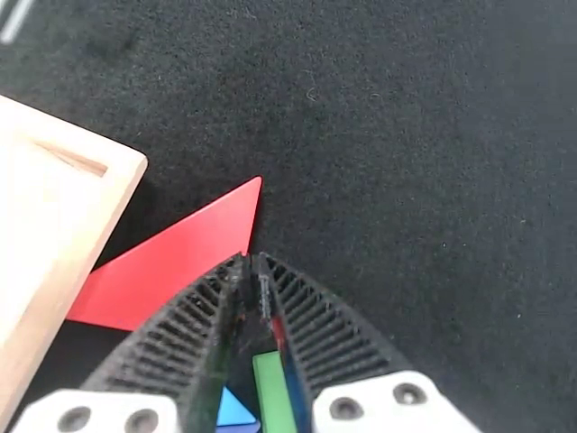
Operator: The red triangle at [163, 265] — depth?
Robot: From the lens, the red triangle at [163, 265] is about 15.1 cm away.
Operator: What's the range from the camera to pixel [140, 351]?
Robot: Measured from the camera, pixel [140, 351] is 8.7 cm away.
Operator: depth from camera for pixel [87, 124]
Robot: From where the picture was taken, pixel [87, 124] is about 16.2 cm away.
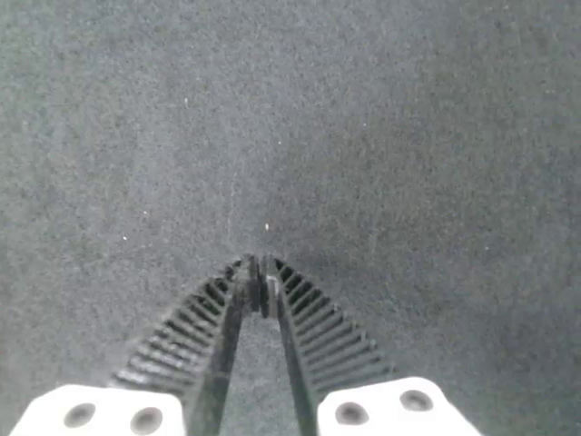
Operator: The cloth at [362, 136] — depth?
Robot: From the lens, the cloth at [362, 136] is about 12.9 cm away.
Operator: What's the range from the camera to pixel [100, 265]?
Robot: Measured from the camera, pixel [100, 265] is 13.9 cm away.
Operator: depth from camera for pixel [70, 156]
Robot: From where the picture was taken, pixel [70, 156] is about 13.7 cm away.
